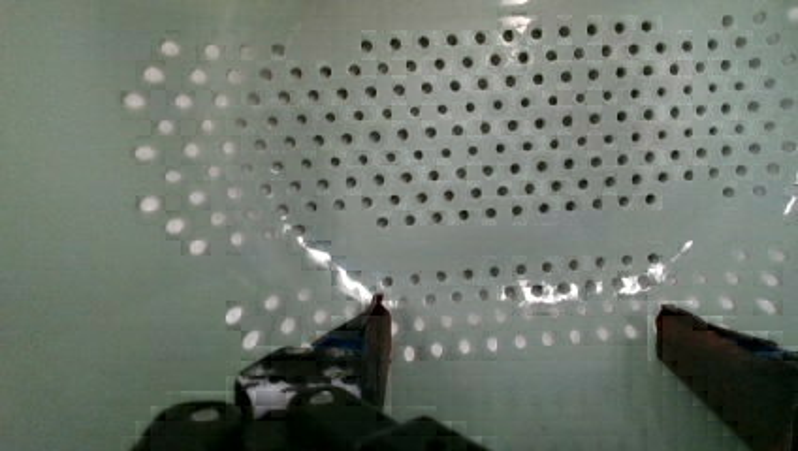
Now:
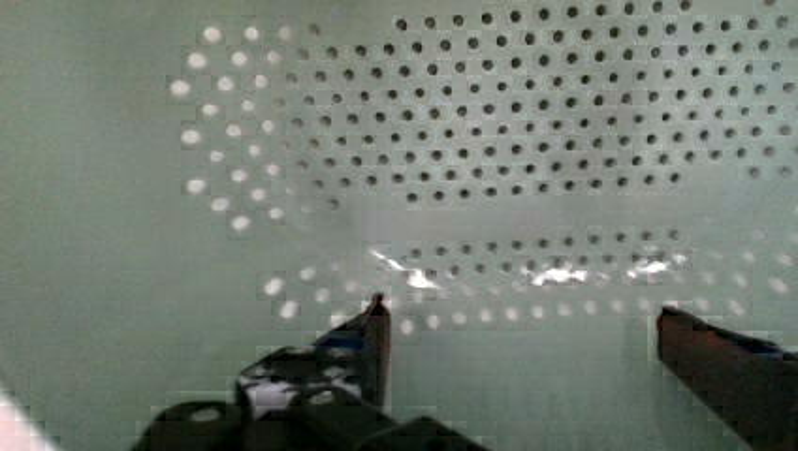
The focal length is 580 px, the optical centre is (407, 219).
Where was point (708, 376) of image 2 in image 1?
on the gripper
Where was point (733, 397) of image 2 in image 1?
on the gripper
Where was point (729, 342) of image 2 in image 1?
on the gripper
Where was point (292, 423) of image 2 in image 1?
on the gripper
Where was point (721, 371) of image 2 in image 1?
on the gripper
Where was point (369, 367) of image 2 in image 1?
on the gripper
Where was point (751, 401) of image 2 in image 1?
on the gripper
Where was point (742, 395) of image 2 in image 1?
on the gripper
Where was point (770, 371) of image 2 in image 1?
on the gripper
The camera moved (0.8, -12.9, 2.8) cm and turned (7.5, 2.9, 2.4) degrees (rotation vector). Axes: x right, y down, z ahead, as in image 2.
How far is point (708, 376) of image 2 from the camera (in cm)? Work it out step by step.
In image 1: it moves with the camera, so can't triangulate
Depth ≈ 14.6 cm
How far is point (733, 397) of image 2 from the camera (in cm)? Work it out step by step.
In image 1: it moves with the camera, so can't triangulate
Depth ≈ 13.5 cm
